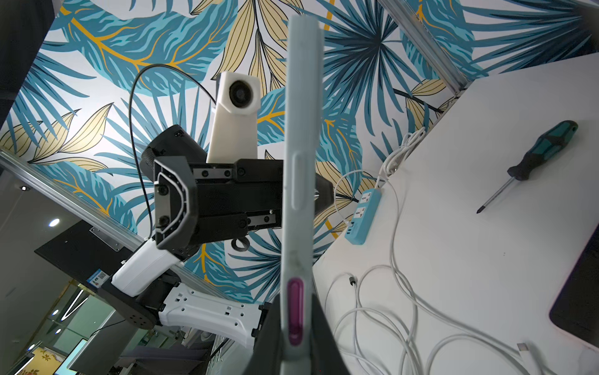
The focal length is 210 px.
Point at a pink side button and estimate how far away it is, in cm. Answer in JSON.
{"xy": [296, 312], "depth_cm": 6.8}
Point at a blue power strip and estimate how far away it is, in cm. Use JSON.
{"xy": [362, 213], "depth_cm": 58.4}
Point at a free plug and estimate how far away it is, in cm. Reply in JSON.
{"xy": [522, 348], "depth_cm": 23.2}
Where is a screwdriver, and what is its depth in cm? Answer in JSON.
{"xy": [534, 159], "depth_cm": 32.3}
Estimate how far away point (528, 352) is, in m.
0.228
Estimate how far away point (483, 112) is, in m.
0.492
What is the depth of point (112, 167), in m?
0.632
